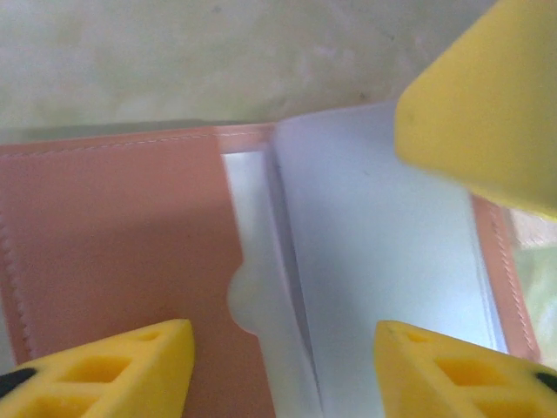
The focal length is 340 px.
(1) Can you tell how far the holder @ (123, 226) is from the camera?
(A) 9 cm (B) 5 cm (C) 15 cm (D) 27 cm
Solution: (A) 9 cm
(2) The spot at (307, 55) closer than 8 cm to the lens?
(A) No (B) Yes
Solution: (A) No
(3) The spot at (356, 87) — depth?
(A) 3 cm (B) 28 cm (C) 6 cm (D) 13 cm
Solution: (D) 13 cm
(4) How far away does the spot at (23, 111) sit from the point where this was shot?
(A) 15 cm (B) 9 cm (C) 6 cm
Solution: (B) 9 cm
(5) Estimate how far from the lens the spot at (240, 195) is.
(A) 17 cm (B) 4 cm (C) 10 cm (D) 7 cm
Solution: (C) 10 cm
